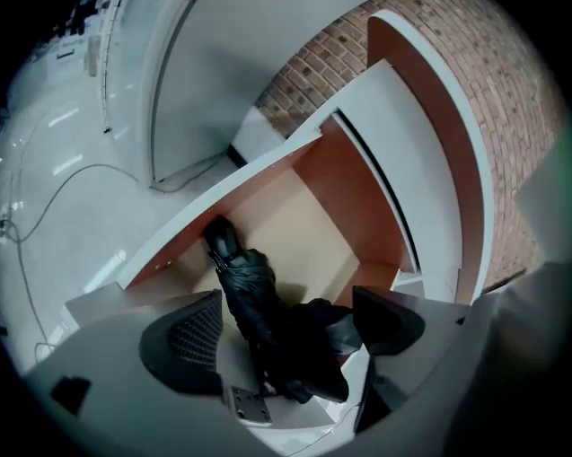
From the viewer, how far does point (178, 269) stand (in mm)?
165

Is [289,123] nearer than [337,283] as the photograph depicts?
No

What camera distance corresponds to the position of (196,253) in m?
0.178

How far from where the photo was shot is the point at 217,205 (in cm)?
11.9

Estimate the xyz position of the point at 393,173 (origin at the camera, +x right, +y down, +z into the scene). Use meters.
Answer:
(0.122, -0.062, 0.123)

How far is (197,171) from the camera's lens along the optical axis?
2.518 feet

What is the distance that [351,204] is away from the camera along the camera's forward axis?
0.207m

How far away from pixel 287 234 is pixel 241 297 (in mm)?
124

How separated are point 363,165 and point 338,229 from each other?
0.153 m

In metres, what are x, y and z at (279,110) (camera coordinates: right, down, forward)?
(-0.034, -0.603, 0.563)

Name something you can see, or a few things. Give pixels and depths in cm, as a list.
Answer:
- folded black umbrella (254, 299): 15.1 cm
- open wooden drawer (303, 226): 24.4 cm

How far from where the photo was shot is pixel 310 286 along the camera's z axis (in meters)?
0.239

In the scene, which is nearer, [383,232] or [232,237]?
[232,237]

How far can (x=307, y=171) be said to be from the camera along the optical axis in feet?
0.742

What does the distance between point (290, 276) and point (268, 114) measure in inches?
31.18

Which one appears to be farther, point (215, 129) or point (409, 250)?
point (215, 129)

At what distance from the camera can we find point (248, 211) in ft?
0.687

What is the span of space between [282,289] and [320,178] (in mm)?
200
